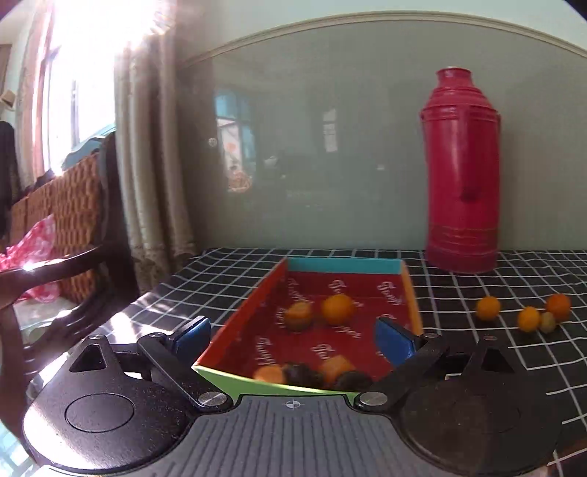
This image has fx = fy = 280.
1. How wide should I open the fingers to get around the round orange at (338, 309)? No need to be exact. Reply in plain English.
The round orange at (338, 309) is approximately 4 centimetres in width.
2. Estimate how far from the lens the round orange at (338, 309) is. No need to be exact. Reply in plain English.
In this image, the depth of the round orange at (338, 309) is roughly 30 centimetres.
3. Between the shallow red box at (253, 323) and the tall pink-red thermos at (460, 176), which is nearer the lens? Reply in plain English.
Out of the tall pink-red thermos at (460, 176) and the shallow red box at (253, 323), closest to the camera is the shallow red box.
